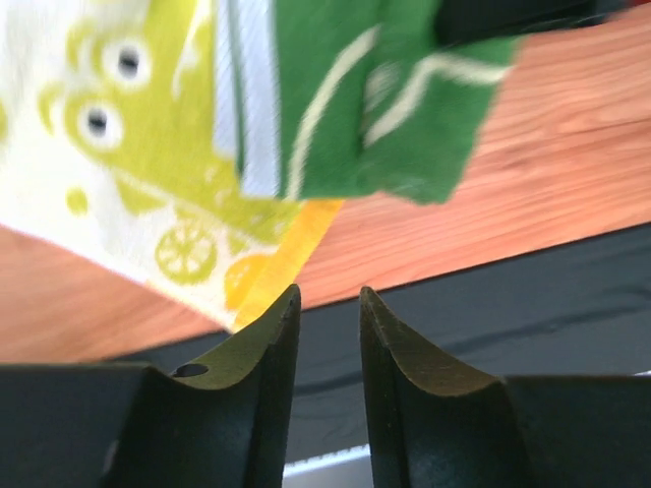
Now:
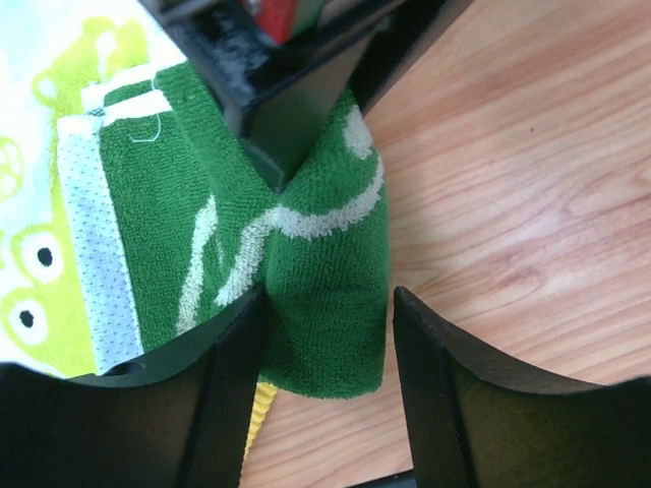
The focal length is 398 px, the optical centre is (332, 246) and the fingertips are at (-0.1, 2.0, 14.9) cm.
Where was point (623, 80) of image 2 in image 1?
[611, 54]
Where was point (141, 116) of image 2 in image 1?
out of view
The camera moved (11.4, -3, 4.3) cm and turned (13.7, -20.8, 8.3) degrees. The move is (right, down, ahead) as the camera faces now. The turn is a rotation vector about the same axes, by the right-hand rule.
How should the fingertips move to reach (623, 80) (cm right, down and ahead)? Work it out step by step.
Same point in image 1: (611, 54)
Lens distortion: small
Corrected for the turn = (611, 54) rotated by (-13.7, 20.8, -8.3) degrees = (816, 53)
Parallax in x = 816 - 623 = 193 px
Pixels from centre = 816 - 332 = 484 px
Depth = (focal length × move right - pixels from centre × move ahead) / parallax = (398 × 11.4 - 484 × 4.3) / 193 = (4537.2 - 2081.2) / 193 = 2456 / 193 = 12.7 cm
Right of the camera ≈ 9.4 cm
Down from the camera ≈ -5.4 cm
From the fingertips = (right, down, depth) - fingertips = (9.4, -5.4, 12.7) - (-0.1, 2.0, 14.9) = (9.5, -7.4, -2.2) cm
Is that point where the fingertips would close? no
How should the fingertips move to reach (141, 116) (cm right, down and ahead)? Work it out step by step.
Same point in image 1: out of view, so can't triangulate
Estimated depth ≈ 15.3 cm
Right of the camera = (x - centre x) × depth / focal length = (141 - 332) × 15.3 / 398 = -7.3 cm
Down from the camera = (y - centre y) × depth / focal length = (116 - 246) × 15.3 / 398 = -5.0 cm
From the fingertips = (right, down, depth) - fingertips = (-7.3, -5.0, 15.3) - (-0.1, 2.0, 14.9) = (-7.2, -7.0, 0.4) cm
Is that point where the fingertips would close? no
